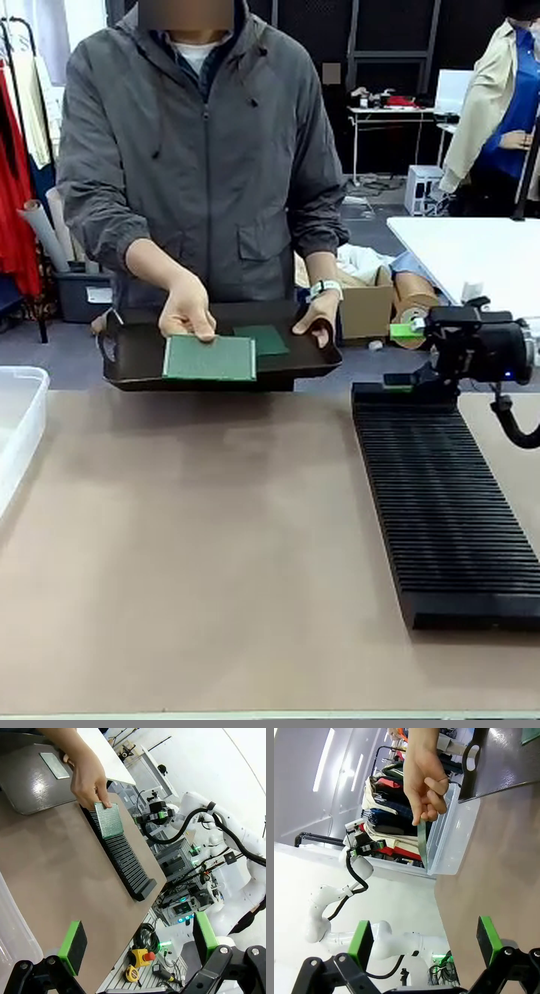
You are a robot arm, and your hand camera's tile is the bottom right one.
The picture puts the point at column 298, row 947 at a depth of 2293 millimetres.
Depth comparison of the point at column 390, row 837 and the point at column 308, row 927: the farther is the point at column 390, row 837.
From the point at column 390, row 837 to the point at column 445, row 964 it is 1334 millimetres.
